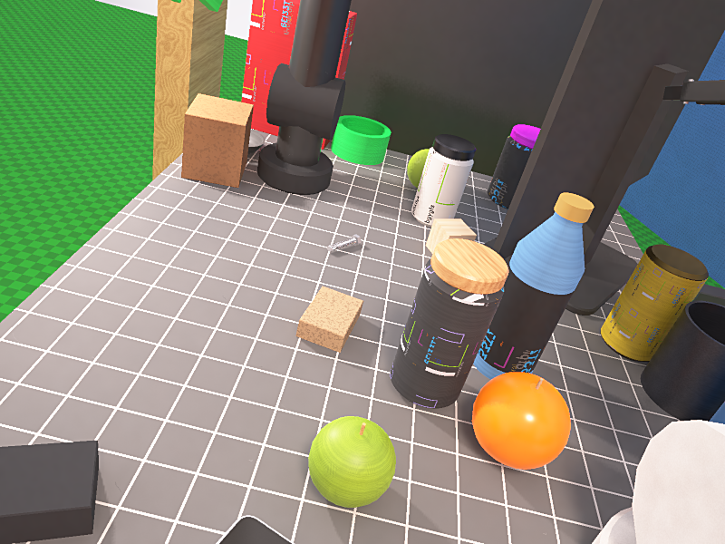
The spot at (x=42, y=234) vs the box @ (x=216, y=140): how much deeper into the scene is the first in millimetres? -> about 1373 mm
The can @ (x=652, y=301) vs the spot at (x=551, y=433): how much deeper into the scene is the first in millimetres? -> about 169 mm
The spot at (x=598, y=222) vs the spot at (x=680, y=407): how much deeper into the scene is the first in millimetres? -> about 159 mm
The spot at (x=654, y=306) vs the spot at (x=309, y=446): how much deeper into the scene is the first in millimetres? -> about 158 mm
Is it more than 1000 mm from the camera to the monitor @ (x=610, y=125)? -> nope
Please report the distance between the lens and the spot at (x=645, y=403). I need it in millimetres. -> about 607 mm
